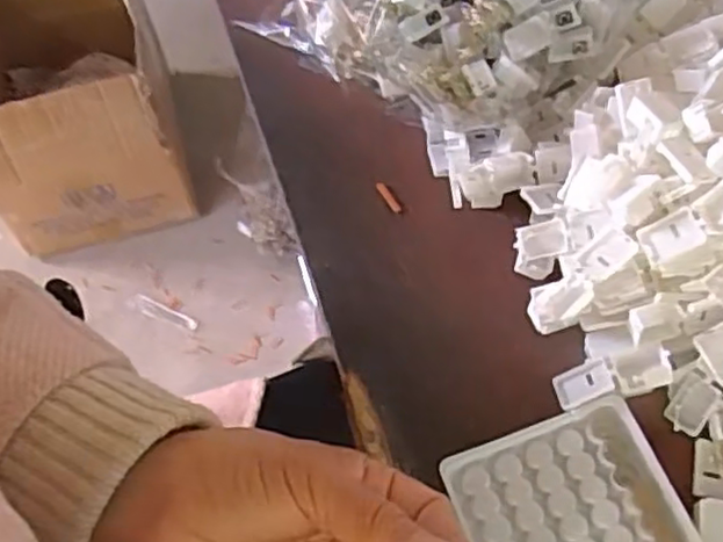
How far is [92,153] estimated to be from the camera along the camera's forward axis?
1.19 metres

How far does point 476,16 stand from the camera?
1.339ft

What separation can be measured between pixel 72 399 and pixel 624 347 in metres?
0.24

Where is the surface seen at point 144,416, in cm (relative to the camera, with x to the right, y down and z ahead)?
(-7.9, 5.3, 30.4)

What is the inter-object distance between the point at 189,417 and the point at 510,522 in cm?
14.5

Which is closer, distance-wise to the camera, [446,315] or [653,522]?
[653,522]

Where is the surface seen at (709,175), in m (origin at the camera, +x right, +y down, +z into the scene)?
(0.161, -0.044, 0.347)

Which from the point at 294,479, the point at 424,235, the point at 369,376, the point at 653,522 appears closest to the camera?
the point at 294,479

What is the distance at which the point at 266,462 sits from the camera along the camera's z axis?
283 mm

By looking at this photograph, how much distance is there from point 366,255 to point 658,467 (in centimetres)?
18.4

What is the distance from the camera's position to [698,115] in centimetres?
35.8

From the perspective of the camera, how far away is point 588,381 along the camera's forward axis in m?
0.37

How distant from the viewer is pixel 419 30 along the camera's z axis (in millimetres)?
441

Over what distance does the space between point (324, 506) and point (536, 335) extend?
16.7cm

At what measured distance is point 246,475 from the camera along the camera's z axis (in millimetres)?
281

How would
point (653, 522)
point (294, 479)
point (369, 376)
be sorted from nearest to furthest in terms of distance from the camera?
point (294, 479)
point (653, 522)
point (369, 376)

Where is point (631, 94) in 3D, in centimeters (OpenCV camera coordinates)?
(13.6, -8.9, 38.0)

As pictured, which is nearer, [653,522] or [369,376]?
[653,522]

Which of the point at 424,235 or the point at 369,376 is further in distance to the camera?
the point at 424,235

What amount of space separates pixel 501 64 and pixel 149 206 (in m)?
0.93

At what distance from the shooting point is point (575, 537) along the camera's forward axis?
0.34 meters

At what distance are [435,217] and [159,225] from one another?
36.79 inches

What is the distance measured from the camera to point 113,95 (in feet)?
3.69
